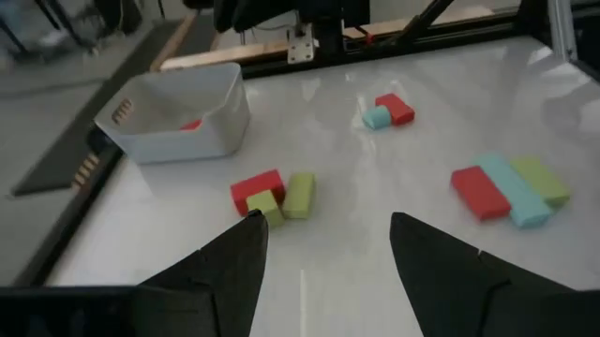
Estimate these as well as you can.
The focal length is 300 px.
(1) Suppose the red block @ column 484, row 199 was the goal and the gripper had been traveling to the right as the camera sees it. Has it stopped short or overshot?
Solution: stopped short
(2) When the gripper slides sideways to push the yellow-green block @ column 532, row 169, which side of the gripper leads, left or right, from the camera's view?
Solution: right
